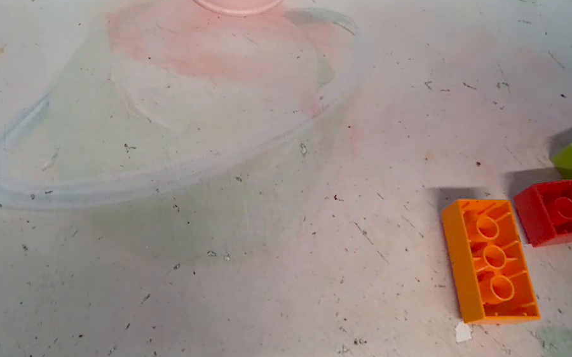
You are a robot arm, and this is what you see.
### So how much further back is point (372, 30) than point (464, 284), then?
8.1 cm

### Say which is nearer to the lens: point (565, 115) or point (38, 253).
Point (38, 253)

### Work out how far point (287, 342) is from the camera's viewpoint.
23.4 cm

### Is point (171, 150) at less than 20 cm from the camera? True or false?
False

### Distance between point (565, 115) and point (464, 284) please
15.9 cm

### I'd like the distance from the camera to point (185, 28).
30.5 cm

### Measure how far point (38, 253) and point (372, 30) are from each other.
27.0 cm

